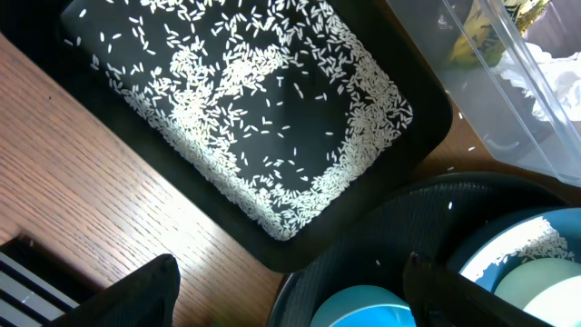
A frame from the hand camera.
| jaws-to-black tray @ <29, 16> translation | Left by 176 mm, then up by 74 mm, then forward by 147 mm. |
